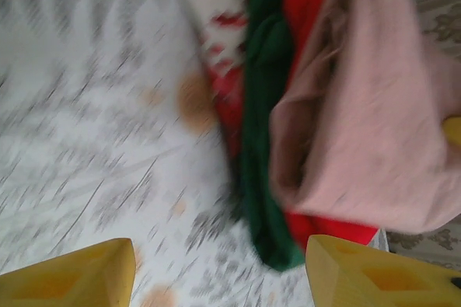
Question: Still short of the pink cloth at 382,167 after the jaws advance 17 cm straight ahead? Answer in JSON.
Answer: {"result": false}

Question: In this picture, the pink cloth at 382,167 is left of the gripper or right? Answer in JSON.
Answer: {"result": "right"}

